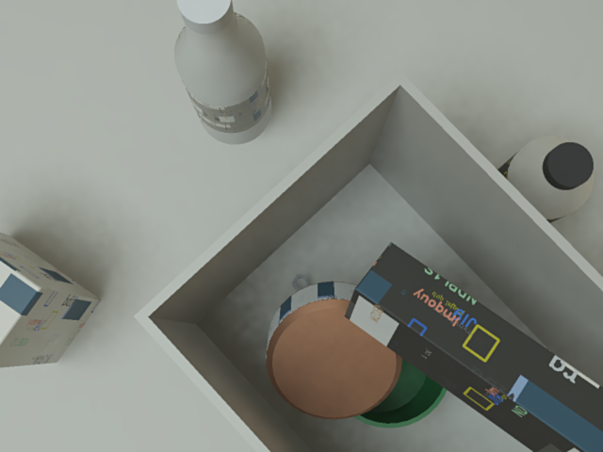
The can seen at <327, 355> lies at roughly 53.3 cm from the camera.
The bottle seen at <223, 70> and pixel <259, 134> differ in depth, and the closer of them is the bottle seen at <223, 70>.
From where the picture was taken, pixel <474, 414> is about 67.1 cm away.
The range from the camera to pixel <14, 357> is 56.4 cm.
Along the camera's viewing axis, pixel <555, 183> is 56.6 cm out.
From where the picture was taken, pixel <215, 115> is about 61.3 cm away.
